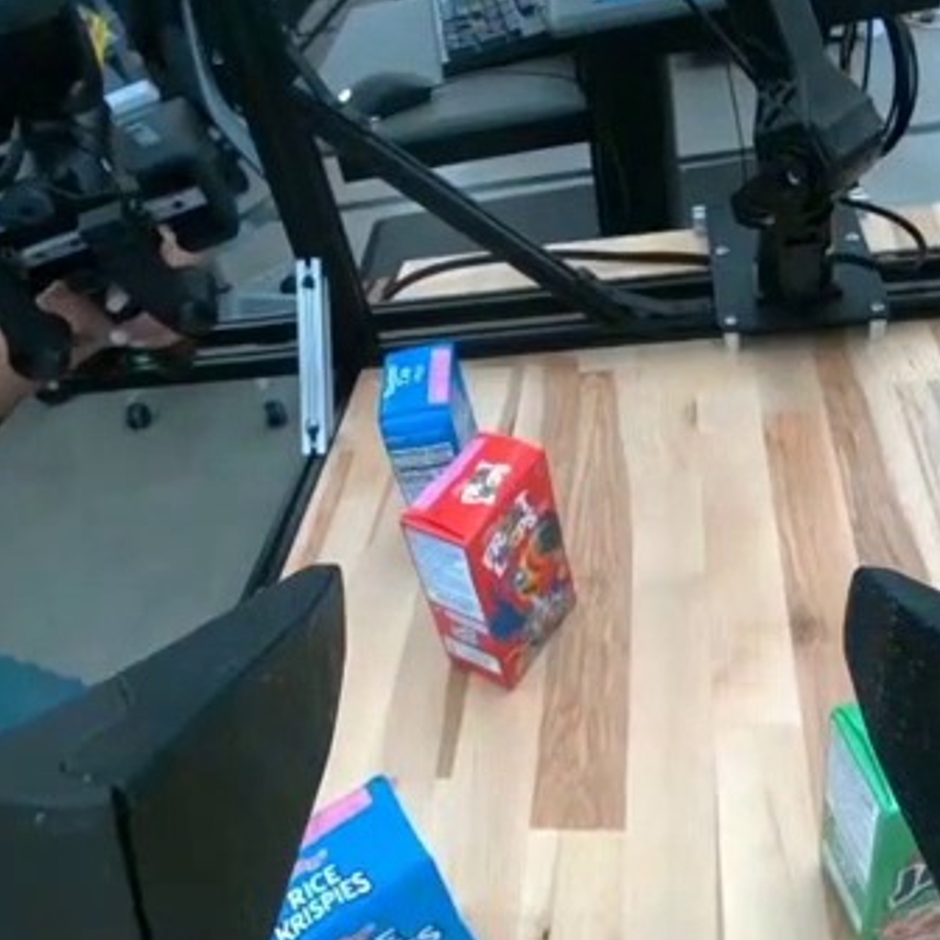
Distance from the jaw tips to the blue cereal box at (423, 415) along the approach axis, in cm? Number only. 38.9
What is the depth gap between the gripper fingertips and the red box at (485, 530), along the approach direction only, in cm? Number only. 30.2
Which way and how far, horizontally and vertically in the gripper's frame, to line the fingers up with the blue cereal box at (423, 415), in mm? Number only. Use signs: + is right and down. (-65, 102)
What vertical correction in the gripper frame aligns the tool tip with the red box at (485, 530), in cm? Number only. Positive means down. 13.2
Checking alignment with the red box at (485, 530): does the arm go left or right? left
